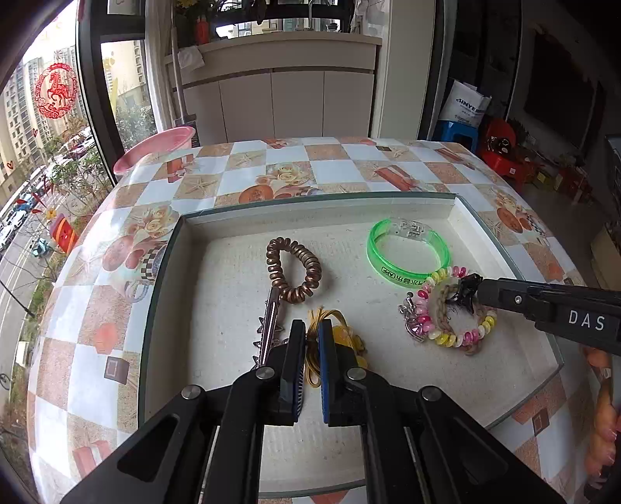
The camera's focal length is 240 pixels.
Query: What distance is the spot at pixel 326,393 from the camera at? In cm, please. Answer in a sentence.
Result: The spot at pixel 326,393 sits about 7 cm away.
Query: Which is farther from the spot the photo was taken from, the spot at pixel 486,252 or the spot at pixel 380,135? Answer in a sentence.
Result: The spot at pixel 380,135 lies farther out.
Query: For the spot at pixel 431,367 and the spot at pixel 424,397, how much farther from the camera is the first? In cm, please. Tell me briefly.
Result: Around 8 cm deeper.
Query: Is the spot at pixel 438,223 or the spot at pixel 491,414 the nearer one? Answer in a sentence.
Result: The spot at pixel 491,414 is closer to the camera.
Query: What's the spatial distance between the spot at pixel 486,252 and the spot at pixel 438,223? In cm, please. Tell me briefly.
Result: Roughly 7 cm in a straight line.
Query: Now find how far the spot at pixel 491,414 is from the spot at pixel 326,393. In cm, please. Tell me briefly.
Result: approx 15 cm
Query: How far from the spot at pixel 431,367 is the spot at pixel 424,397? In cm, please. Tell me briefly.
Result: Straight line: 10 cm.
